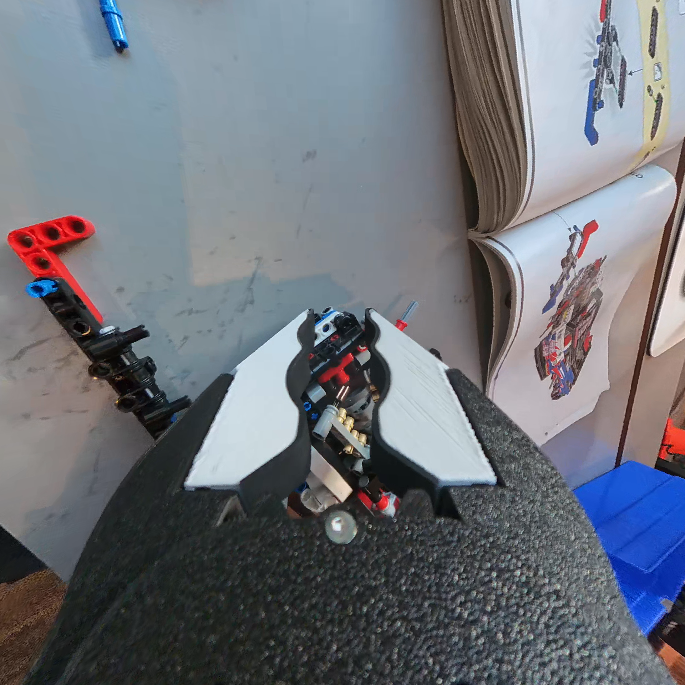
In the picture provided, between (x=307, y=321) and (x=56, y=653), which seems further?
(x=307, y=321)

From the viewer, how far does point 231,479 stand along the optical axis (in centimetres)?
6.3

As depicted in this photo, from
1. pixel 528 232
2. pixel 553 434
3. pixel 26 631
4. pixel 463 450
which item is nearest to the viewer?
pixel 463 450

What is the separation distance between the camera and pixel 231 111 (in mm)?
121

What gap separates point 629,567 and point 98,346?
492 millimetres

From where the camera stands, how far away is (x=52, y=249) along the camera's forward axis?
108 mm

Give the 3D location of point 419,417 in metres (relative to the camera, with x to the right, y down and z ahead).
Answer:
(0.021, 0.020, 0.078)

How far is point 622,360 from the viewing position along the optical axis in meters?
0.367

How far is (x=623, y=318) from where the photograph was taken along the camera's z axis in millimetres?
336

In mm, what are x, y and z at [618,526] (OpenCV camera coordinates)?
(336, 224, 349)

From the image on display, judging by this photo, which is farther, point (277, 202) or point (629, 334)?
point (629, 334)

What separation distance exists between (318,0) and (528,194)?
0.439ft

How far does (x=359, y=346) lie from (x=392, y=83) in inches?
5.35

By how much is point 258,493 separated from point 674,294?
1.810 feet

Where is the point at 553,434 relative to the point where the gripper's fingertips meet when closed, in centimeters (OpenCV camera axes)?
(24.7, 12.1, 18.3)

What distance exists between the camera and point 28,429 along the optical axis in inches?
4.74

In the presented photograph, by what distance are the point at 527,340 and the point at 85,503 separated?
0.298 m

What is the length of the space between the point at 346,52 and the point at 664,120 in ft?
0.734

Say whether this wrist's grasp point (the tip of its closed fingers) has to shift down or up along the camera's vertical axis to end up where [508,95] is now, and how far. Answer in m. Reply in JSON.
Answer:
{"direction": "up", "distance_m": 0.105}

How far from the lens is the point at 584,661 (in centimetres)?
3.8

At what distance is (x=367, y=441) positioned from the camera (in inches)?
6.09

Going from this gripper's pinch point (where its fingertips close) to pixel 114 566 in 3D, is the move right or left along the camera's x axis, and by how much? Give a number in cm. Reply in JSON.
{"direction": "left", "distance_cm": 3.9}

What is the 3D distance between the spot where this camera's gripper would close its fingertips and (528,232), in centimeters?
14.0

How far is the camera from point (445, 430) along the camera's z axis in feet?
0.246

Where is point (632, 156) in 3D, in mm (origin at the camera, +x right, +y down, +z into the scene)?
(194, -124, 192)

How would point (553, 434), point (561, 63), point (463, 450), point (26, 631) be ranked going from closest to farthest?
point (463, 450) → point (561, 63) → point (553, 434) → point (26, 631)
